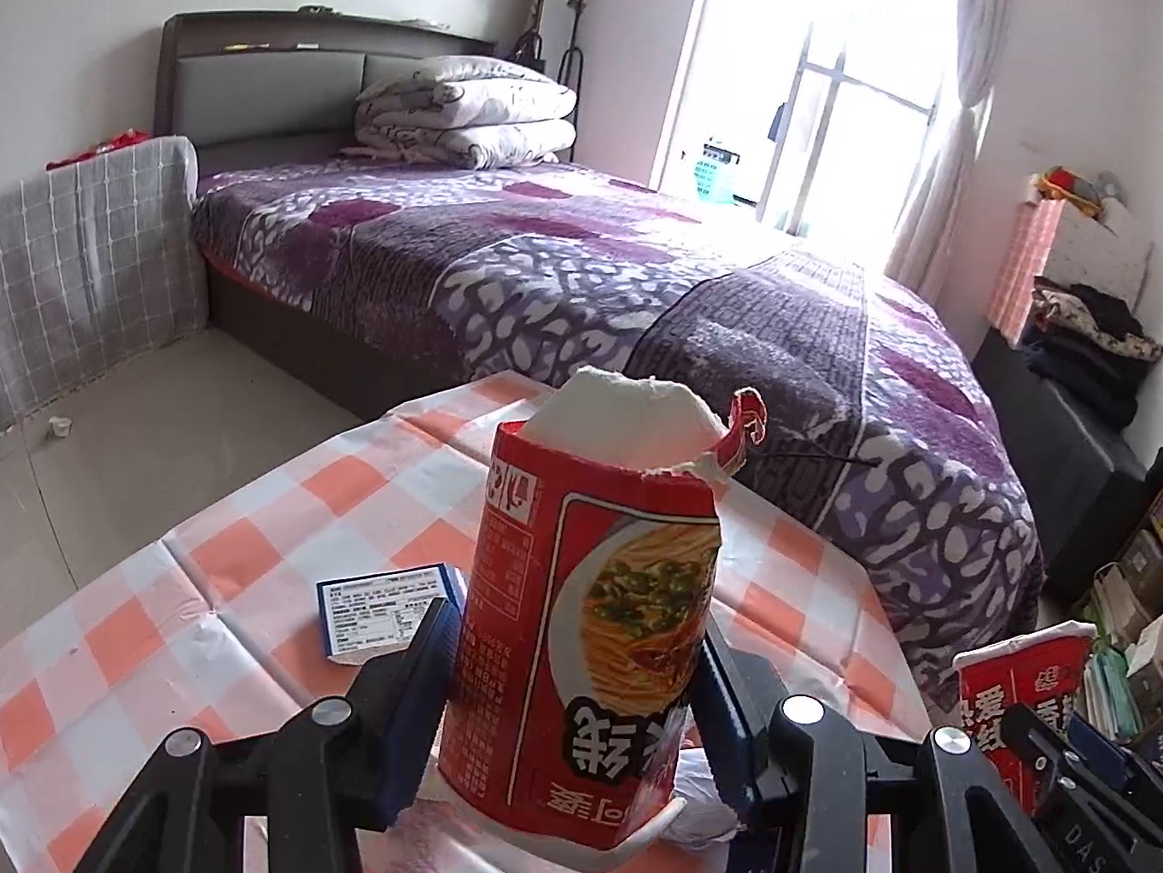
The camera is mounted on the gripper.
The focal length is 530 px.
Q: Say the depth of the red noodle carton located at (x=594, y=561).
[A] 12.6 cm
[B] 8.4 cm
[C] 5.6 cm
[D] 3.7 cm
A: [B] 8.4 cm
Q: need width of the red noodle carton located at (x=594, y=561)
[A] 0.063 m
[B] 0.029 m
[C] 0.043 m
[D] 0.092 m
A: [C] 0.043 m
